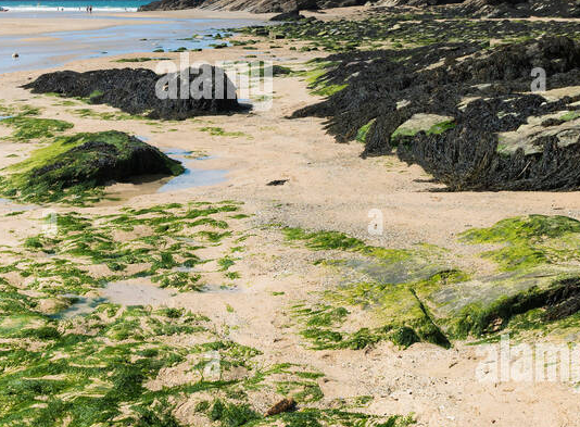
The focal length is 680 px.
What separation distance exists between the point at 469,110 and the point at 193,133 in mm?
6348

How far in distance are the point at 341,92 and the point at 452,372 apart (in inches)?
566

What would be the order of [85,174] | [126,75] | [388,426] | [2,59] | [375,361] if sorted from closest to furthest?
[388,426] → [375,361] → [85,174] → [126,75] → [2,59]

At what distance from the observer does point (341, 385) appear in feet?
18.8

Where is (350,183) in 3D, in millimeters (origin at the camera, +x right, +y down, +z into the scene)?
(999, -561, 11929)

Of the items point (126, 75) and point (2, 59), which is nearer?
point (126, 75)

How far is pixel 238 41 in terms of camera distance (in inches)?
1605

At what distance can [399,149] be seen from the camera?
1391 centimetres

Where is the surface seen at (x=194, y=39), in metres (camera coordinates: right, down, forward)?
(-6.16, -11.25, 42.59)

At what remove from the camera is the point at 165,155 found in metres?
13.3

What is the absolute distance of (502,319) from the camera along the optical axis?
6.47 metres

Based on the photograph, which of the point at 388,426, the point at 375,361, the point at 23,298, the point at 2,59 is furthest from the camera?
the point at 2,59

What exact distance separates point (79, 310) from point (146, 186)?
16.6ft

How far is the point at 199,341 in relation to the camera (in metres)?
6.41

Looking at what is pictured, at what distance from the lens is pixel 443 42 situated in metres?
34.3

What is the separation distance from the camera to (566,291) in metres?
6.66

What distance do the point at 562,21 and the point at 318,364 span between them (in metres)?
46.2

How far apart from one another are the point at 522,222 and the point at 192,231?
4215mm

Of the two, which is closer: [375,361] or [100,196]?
[375,361]

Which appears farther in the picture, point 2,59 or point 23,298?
point 2,59

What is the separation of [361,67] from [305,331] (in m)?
18.8

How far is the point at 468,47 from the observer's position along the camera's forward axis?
25527mm

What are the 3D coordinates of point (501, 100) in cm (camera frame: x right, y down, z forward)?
(454, -252, 1526)
